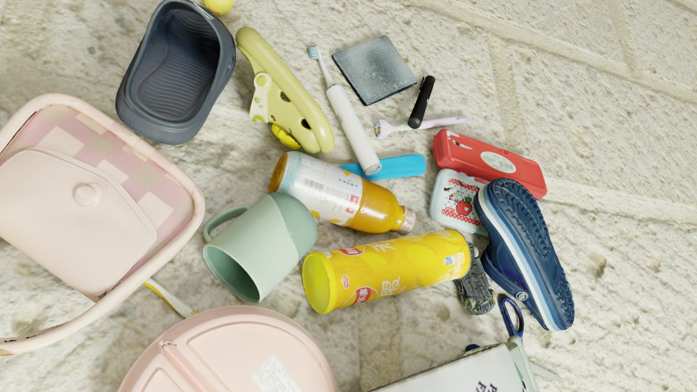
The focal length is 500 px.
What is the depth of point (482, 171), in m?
0.738
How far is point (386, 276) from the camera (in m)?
0.586
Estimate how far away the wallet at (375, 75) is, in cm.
77.7
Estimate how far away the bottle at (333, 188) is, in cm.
63.1
